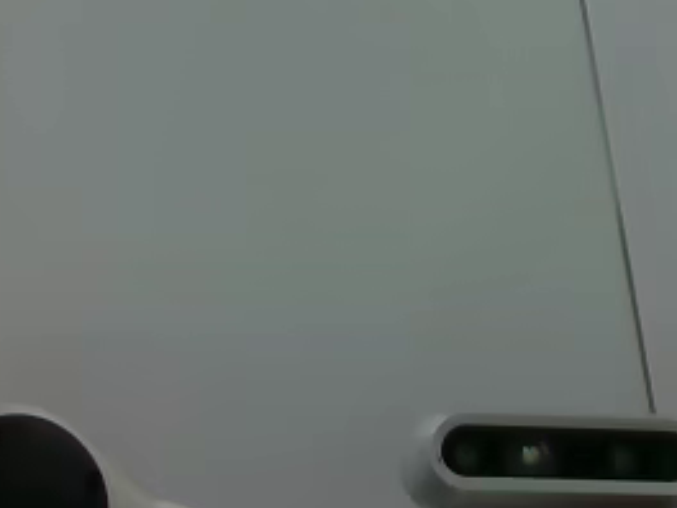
**Question:** Using depth, how far is the point at (647,157) from the point at (352,337)?
**Answer:** 7.0 inches

**Question:** How far from the point at (309,47) is the point at (306,216)?
**Answer:** 3.5 inches

**Question:** Measure the point at (385,375) to the point at (96,203), straight line.
**Answer:** 6.6 inches

**Question:** Camera-to-point at (306,216) range?
**Answer:** 31.0 inches

**Question:** i need the depth for the point at (96,203)
**Answer:** 30.8 inches

